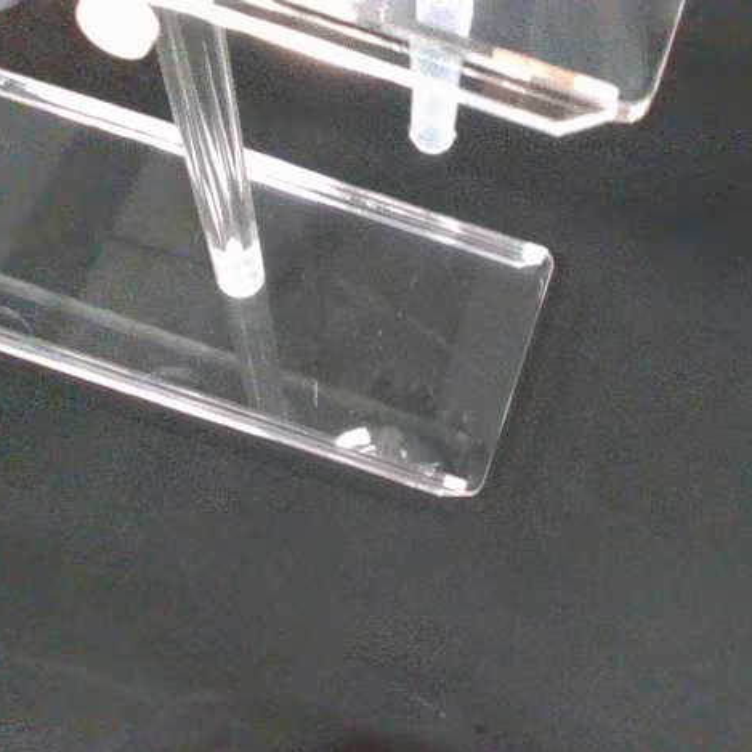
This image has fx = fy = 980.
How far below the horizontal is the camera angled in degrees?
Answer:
68
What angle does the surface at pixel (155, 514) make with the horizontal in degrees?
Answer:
0
